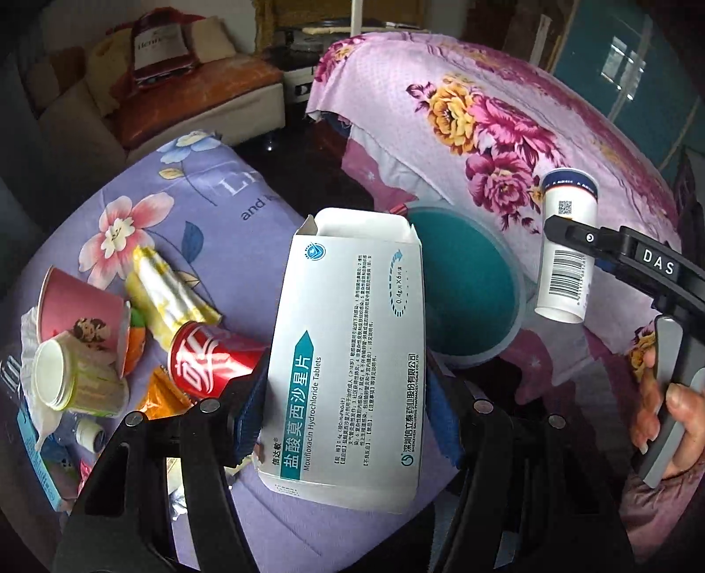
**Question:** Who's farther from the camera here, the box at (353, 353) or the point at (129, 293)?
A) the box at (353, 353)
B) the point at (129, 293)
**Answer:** B

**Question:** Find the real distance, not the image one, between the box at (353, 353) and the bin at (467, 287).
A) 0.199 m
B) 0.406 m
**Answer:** B

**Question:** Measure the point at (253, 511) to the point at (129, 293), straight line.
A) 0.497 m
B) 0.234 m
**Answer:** B

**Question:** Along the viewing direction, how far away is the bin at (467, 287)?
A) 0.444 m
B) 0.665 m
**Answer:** A

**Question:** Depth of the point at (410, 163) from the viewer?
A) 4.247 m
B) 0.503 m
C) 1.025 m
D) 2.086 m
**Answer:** B

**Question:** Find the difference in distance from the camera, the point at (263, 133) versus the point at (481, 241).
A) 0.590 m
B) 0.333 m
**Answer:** A

